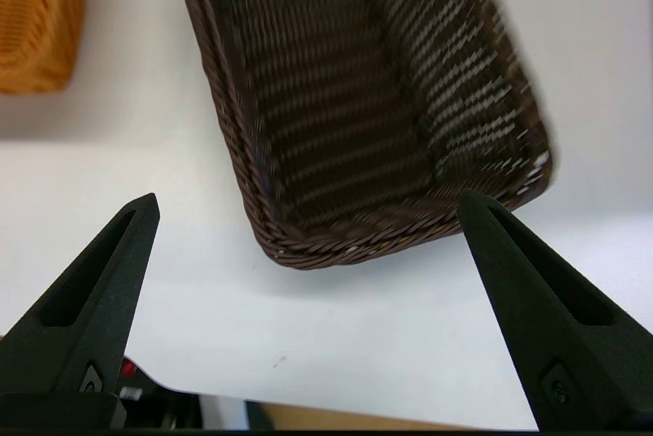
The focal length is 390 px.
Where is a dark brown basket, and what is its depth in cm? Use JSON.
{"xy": [380, 114], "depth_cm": 35.0}
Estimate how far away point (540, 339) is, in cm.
8.6
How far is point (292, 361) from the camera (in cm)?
32.2
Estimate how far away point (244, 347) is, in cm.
32.6
